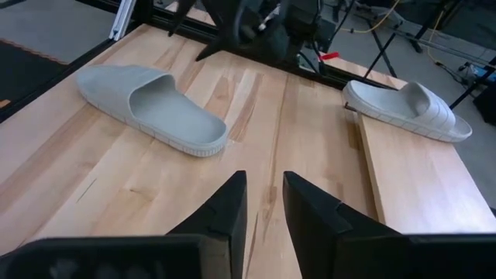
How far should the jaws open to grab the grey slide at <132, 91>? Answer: 3.9 inches
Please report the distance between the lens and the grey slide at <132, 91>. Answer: 13.7 inches
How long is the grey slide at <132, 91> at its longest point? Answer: 10.0 inches
